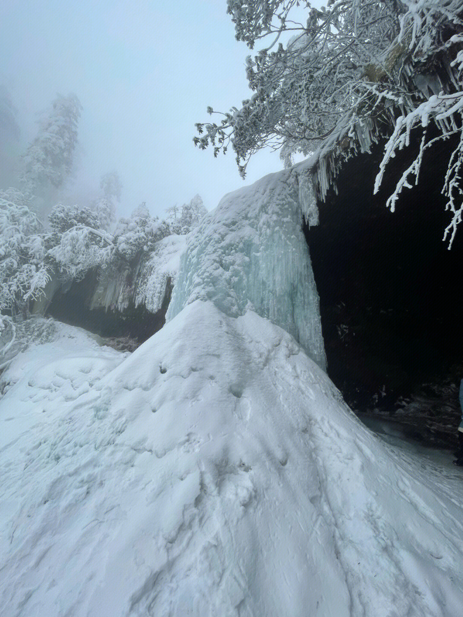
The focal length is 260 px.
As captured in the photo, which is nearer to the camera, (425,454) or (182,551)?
(182,551)

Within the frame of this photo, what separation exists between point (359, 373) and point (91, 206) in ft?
134

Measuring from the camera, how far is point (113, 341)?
1029 cm

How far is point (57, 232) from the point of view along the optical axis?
1283 centimetres

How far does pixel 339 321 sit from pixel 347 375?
5.23 feet

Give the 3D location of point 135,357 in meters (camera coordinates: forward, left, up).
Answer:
(3.36, 1.24, -0.64)

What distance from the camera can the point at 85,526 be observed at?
1922 millimetres

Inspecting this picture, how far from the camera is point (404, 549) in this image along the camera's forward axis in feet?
6.40

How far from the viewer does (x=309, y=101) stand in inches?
174

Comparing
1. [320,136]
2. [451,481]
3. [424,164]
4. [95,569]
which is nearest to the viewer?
[95,569]

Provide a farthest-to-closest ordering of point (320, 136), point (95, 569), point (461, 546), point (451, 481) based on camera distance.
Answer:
point (320, 136), point (451, 481), point (461, 546), point (95, 569)

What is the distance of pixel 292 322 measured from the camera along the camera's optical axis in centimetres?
438

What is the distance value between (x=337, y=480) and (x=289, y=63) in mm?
6130

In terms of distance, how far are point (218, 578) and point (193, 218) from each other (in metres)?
15.1

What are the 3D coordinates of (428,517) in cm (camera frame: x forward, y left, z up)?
(223, -170, -180)

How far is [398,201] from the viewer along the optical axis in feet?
16.2

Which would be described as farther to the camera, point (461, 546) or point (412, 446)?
point (412, 446)

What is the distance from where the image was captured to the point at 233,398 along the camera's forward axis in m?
2.84

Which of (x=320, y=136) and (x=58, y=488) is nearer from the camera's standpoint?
(x=58, y=488)

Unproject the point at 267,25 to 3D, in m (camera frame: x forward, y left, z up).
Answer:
(4.12, -0.57, 4.49)

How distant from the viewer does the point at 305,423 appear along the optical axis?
2.90m

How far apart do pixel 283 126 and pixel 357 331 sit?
5314 millimetres

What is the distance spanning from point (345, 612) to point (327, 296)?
232 inches
